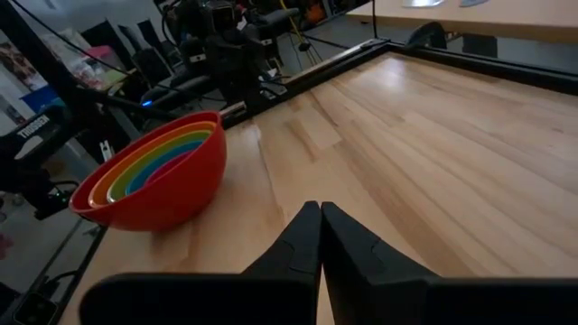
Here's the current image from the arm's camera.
Q1. How much more distant from the viewpoint is the spot at (x=496, y=41) than the spot at (x=466, y=132) (inches)?
A1. around 7.0 inches

Q2. How far away does the spot at (x=44, y=305) sit from the point where this was shot (inches)?
A2. around 16.7 inches

Q3. i need the depth for the spot at (x=560, y=169)
Use inches.
A3. around 10.9 inches

Q4. Range to the spot at (x=183, y=125) (inches)?
A4. around 22.1 inches

Q5. Let me know the depth of the spot at (x=277, y=202). Use inches.
A5. around 16.3 inches

Q6. Estimate the true distance between the spot at (x=466, y=132) and the spot at (x=560, y=169). Use inches.
A6. around 4.4 inches

Q7. Say how far the spot at (x=183, y=125) is from the spot at (x=107, y=175). Use inches.
A7. around 6.2 inches

Q8. For this image, determine the depth of the spot at (x=107, y=175). Use inches.
A8. around 20.0 inches

